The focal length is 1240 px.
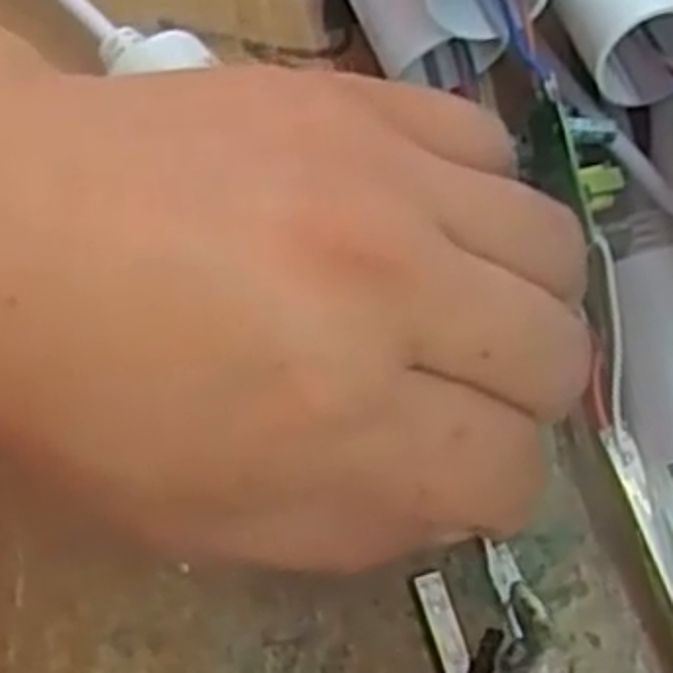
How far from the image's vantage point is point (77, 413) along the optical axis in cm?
20.5

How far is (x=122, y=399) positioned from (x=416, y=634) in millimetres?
100

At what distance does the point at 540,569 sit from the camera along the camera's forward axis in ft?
0.871

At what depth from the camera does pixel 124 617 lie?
274mm

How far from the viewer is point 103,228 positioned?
0.200 metres

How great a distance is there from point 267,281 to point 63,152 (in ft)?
0.143

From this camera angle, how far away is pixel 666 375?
0.248 m

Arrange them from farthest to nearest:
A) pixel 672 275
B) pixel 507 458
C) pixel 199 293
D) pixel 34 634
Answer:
pixel 34 634 > pixel 672 275 > pixel 507 458 > pixel 199 293

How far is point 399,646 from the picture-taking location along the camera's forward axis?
0.267 m

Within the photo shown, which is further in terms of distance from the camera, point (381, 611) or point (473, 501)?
point (381, 611)

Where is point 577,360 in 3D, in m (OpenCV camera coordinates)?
(0.044, 0.004, 0.223)

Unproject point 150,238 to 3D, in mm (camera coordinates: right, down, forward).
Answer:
(-29, -15, 198)

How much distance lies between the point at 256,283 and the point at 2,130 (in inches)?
2.15

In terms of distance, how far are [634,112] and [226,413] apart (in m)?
0.117

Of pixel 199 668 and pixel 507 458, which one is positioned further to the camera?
pixel 199 668

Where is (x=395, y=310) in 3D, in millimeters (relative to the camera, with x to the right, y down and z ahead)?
(9, -4, 199)

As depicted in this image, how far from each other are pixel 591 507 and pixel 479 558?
27 millimetres

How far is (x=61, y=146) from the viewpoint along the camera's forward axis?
210 mm

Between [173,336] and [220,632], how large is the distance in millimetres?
98

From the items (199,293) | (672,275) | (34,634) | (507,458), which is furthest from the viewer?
(34,634)

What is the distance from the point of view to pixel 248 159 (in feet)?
0.677

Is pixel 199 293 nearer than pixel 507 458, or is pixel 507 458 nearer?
pixel 199 293

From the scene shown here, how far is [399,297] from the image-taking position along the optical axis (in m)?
0.200
